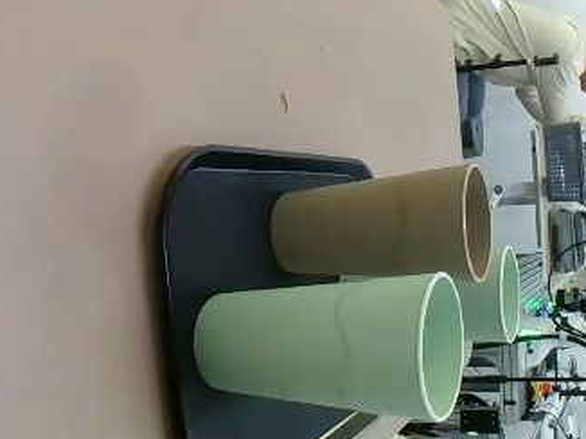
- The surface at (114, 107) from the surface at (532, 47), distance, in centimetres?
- Estimated: 217.8 centimetres.
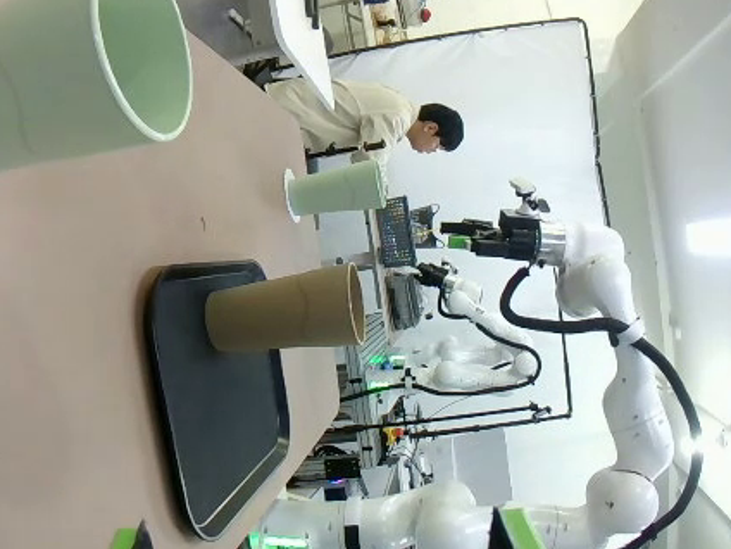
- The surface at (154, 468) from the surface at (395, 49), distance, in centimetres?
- Estimated: 339.6 centimetres.
